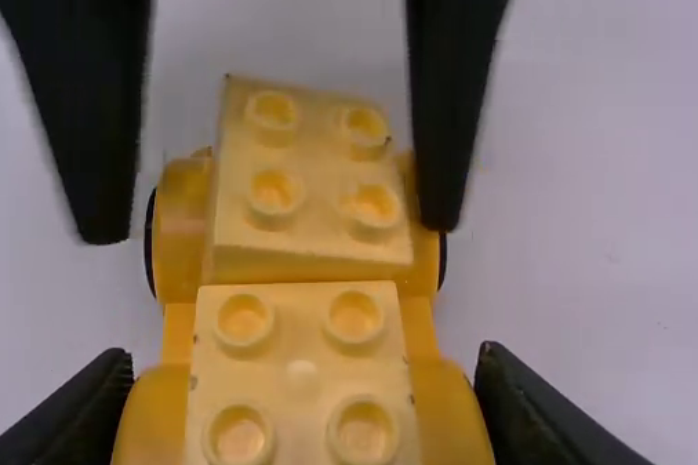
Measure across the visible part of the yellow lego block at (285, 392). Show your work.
True span ≈ 3.0 cm
Endpoints: (191, 392), (411, 392)
Span in the image = 411 − 191 = 220 px
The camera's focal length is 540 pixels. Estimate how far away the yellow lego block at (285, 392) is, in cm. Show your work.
Depth = focal length × true span ÷ span in the image = 540 × 3.0 ÷ 220 = 7.4 cm
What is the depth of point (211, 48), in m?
0.19
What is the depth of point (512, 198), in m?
0.14
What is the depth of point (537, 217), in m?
0.14
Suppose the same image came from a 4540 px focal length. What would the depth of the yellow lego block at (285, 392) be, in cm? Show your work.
Depth = focal length × true span ÷ span in the image = 4540 × 3.0 ÷ 220 = 61.9 cm
